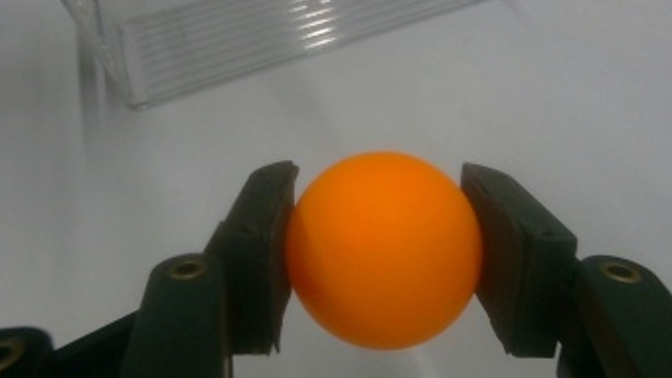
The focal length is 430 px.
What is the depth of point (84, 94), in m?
0.251
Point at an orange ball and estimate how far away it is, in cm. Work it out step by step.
Pixel: (382, 240)
Opposite edges: (314, 181), (453, 320)
Span in the image = √((453 − 314)² + (320 − 181)²) = 197 px
True span ≈ 3.7 cm
Depth = focal length × true span / span in the image = 430 × 3.7 / 197 = 8.1 cm
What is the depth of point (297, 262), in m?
0.082
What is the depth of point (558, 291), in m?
0.070
